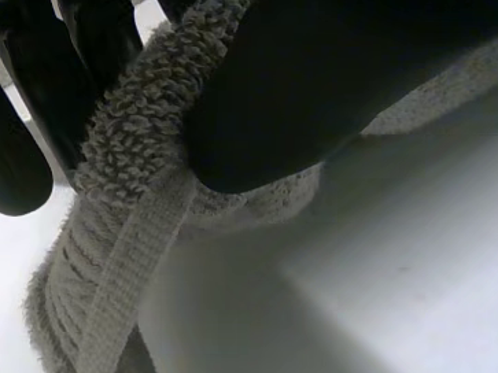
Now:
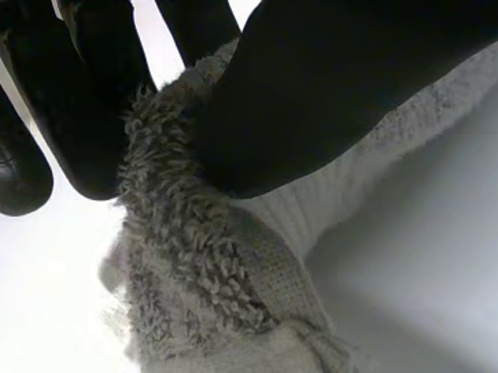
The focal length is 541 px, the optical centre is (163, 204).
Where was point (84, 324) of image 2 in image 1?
out of view
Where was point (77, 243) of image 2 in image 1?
out of view
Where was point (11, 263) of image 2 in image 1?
out of view
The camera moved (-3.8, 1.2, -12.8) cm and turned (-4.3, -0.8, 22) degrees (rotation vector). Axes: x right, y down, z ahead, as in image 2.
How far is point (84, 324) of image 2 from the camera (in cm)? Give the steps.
Same point in image 1: out of view, so can't triangulate
Depth by eye ≈ 41.9 cm
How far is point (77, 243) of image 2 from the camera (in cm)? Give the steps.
Same point in image 1: out of view, so can't triangulate
Depth by eye ≈ 48.8 cm
